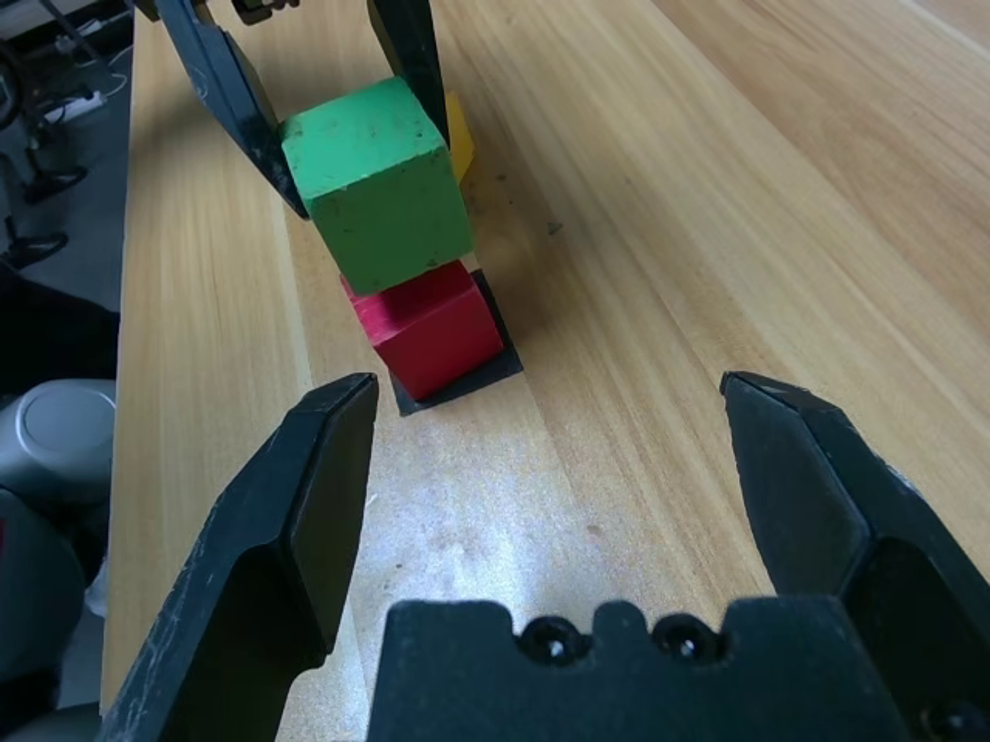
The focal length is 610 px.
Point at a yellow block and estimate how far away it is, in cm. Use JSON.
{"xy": [461, 146], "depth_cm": 28.4}
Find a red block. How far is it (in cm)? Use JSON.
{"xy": [430, 328], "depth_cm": 21.1}
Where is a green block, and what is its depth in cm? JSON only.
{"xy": [368, 158], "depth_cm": 16.4}
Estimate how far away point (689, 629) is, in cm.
6.1
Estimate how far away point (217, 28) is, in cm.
17.3
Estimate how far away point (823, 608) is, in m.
0.06
